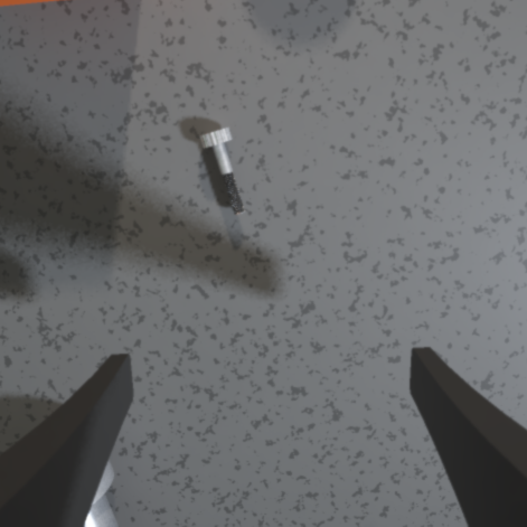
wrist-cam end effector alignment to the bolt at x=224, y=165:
0.015 m left, 0.055 m up
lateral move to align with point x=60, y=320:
0.075 m left
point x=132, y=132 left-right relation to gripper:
Left
